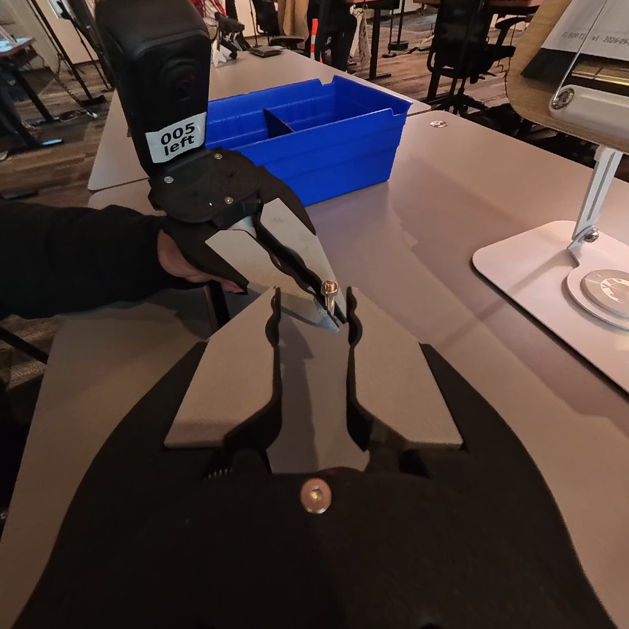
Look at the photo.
Depth-wise, of the dark sleeve seen at (85,255) and pixel (270,209), the nearer is pixel (270,209).
From where the picture was taken, the blue divided bin seen at (323,163) is about 353 mm away.
From the dark sleeve seen at (85,255) to the bolt seen at (329,299) it is 264 mm.
The z-distance from the camera to the bolt seen at (329,299) is 162 mm.
From where the picture was taken, pixel (246,355) is about 88 mm away.
Pixel (591,562) is at a depth of 149 mm.
Relative to the camera, pixel (249,256) sits at a depth of 172 mm.
In this photo, of pixel (385,338) and pixel (293,291), the more distant one is pixel (293,291).
